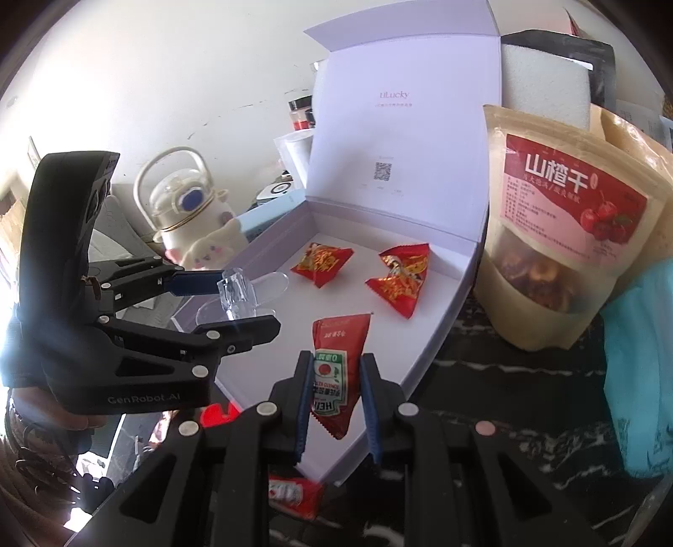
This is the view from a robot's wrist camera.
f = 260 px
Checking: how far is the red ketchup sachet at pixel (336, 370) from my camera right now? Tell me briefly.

About 11.3 cm from the camera.

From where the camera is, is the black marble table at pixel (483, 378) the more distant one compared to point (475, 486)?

Yes

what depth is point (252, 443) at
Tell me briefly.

It's about 6.2 cm away.

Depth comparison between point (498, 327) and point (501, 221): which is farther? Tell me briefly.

Point (498, 327), by depth.

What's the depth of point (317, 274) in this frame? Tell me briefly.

Estimated at 26.0 cm.

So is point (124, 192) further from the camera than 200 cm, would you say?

No

